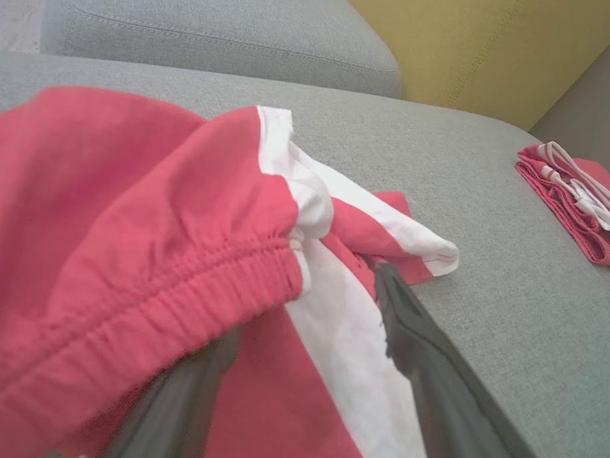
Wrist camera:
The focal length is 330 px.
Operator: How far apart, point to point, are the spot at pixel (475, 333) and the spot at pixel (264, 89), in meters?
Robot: 0.256 m
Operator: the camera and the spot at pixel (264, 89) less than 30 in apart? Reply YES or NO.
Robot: YES
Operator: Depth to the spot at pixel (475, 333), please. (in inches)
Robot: 7.1 in
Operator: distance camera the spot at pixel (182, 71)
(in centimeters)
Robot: 27.9 cm
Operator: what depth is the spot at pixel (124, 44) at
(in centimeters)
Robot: 40.6 cm
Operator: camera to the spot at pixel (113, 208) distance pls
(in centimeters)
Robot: 8.7 cm
